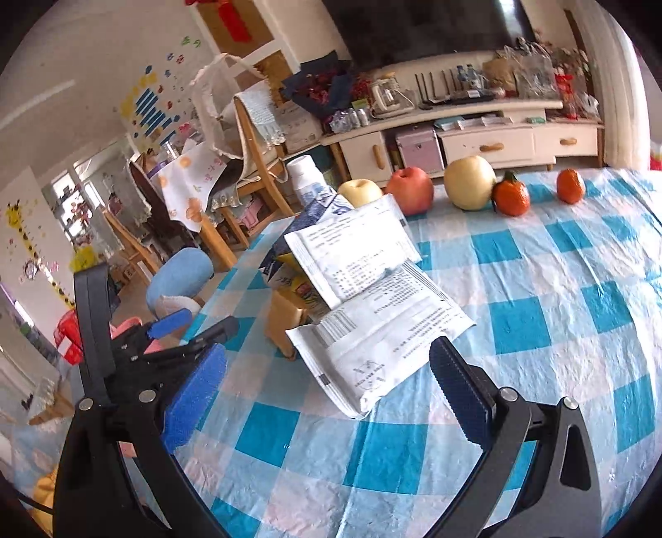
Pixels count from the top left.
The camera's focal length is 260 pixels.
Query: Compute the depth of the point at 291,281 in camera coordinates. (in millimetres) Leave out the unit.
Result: 292
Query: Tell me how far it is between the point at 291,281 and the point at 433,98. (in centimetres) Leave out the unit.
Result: 154.2
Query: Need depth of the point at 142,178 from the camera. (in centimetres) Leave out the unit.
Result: 108.6
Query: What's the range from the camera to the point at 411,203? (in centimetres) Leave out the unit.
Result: 34.6
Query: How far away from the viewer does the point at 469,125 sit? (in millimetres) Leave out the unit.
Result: 1035
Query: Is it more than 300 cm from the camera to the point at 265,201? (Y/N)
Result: N
